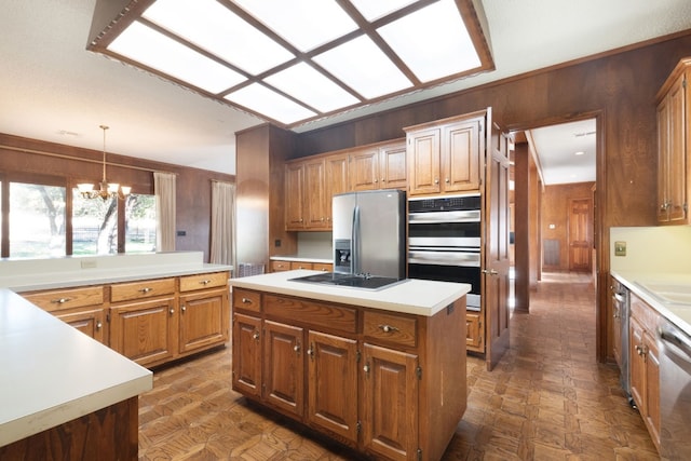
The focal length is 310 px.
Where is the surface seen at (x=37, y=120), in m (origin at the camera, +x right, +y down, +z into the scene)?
(-4.04, -1.44, 4.08)

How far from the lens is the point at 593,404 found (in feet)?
7.23

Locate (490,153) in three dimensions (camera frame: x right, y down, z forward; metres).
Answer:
(1.31, -0.69, 2.80)

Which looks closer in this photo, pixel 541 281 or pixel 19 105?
pixel 19 105

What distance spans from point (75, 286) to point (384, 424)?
7.83 feet

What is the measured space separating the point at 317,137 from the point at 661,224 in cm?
403

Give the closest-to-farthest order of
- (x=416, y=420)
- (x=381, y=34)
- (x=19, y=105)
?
(x=416, y=420) → (x=381, y=34) → (x=19, y=105)

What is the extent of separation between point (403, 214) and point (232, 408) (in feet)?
7.53

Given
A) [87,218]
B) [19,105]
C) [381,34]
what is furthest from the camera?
[87,218]

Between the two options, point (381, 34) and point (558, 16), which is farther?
point (558, 16)

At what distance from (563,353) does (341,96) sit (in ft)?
10.8

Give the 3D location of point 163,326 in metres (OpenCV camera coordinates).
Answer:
(-1.63, 0.86, 2.79)

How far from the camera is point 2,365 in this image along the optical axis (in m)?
0.80

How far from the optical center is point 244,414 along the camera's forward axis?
2.11 meters

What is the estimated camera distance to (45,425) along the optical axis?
604mm

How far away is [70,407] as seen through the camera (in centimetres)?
63

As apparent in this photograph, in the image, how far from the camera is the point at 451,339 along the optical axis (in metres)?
1.69

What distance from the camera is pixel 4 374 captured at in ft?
2.45

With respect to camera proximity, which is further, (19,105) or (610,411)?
(19,105)

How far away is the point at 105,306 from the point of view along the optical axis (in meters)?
2.45

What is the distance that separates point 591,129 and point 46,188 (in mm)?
8555

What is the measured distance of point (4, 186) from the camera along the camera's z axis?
15.4ft

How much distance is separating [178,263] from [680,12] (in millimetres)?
4761
